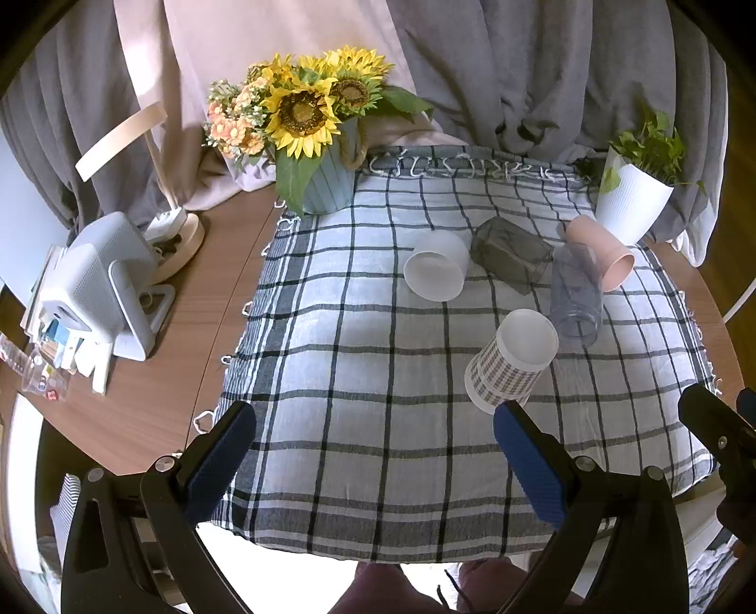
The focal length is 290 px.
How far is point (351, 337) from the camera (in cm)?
32.6
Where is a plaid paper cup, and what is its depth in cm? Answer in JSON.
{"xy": [513, 359], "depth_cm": 20.0}
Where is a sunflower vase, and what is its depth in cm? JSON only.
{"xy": [326, 180], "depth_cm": 40.7}
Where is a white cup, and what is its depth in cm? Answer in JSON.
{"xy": [437, 272], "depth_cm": 31.2}
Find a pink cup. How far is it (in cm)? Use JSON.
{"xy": [600, 251], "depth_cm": 30.0}
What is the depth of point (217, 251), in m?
0.456
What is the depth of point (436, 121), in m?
0.496
